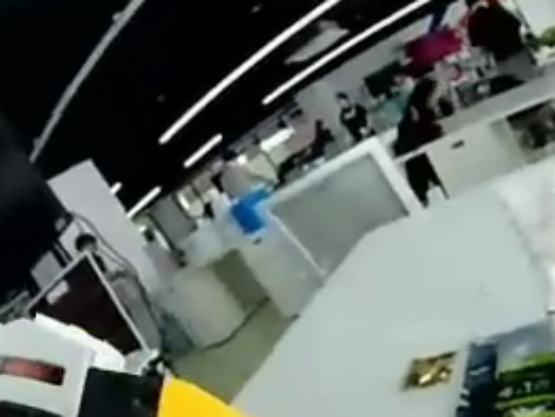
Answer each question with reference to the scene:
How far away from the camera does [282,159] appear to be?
18.443 feet

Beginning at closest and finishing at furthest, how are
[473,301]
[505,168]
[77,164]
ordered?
[473,301] → [505,168] → [77,164]

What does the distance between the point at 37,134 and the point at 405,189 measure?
3.678m

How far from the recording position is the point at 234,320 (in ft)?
13.019

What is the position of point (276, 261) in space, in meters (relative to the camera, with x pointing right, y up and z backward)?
(-0.006, -0.372, -3.133)

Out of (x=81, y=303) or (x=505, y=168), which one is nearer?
(x=81, y=303)

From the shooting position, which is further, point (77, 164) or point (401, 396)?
point (77, 164)

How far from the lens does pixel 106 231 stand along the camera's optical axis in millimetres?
4710

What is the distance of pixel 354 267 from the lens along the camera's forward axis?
1.031 meters

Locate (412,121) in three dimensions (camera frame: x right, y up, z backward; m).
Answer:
(0.746, 0.524, -2.448)

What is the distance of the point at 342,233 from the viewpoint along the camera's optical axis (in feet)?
4.616

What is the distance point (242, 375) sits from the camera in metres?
2.875

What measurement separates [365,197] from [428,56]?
3.886m

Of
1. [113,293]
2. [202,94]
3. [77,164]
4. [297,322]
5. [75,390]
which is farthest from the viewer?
[202,94]

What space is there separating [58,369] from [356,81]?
18.686 feet

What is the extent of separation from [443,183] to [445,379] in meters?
2.063

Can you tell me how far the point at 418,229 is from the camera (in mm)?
1029

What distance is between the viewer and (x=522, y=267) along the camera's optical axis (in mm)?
571

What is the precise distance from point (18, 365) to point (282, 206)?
4.219 ft

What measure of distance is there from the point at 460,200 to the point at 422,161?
1533mm

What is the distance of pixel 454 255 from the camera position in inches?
29.90

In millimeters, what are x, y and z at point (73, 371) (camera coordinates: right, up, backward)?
(-56, -41, -107)
